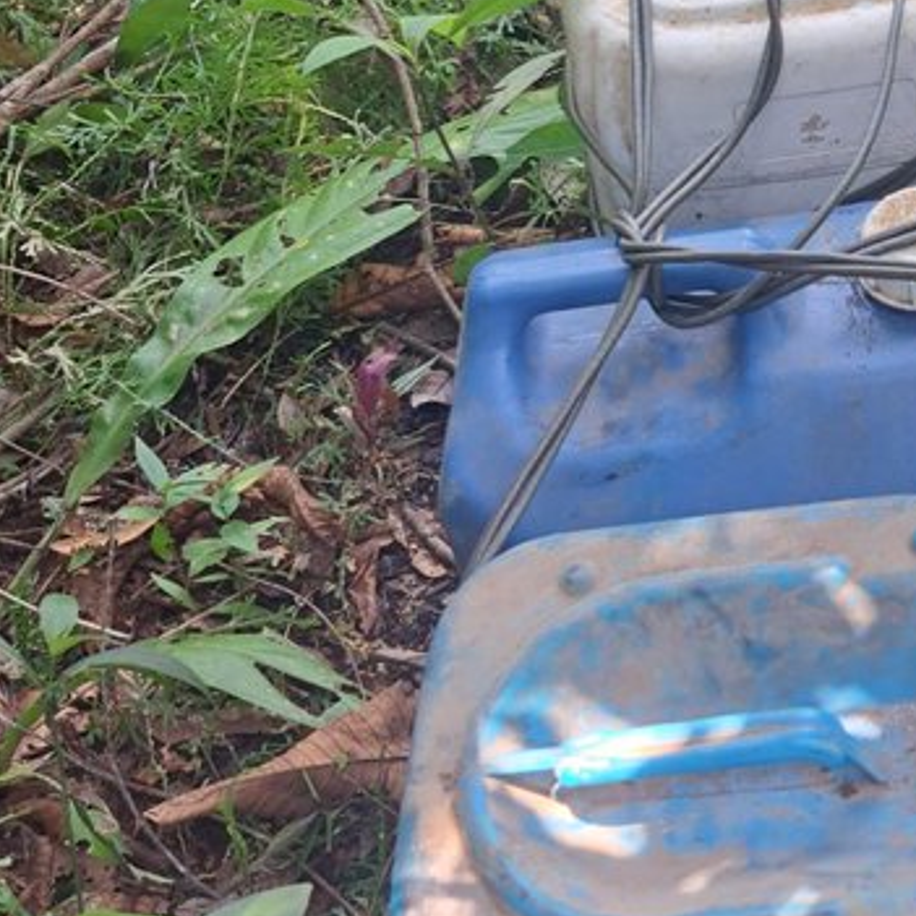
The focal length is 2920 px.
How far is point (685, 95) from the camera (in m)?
1.28
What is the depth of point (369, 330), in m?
1.55
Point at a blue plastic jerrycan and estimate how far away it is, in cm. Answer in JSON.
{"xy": [752, 784], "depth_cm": 102.8}
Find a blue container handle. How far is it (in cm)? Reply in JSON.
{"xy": [690, 750], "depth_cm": 102.4}
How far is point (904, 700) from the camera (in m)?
1.04
